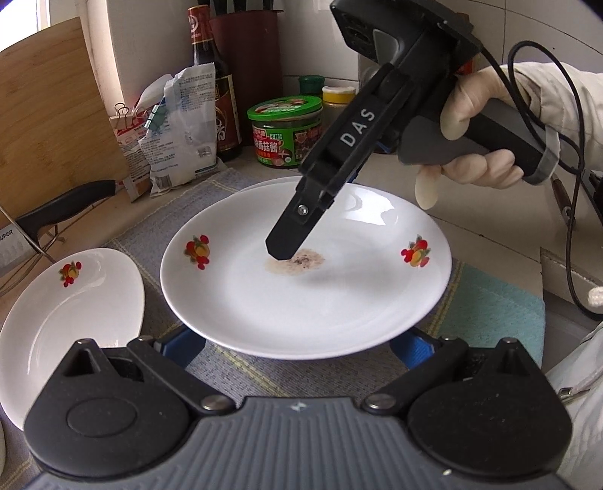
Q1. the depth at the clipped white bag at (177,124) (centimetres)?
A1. 30.5

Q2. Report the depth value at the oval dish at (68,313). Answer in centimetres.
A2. 19.0

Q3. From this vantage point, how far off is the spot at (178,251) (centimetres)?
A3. 16.0

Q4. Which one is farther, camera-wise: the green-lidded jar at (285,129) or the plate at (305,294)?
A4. green-lidded jar

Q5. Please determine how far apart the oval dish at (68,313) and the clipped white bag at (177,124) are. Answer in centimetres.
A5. 25.4

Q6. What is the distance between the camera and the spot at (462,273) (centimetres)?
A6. 21.3

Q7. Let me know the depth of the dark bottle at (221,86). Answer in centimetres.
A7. 31.9

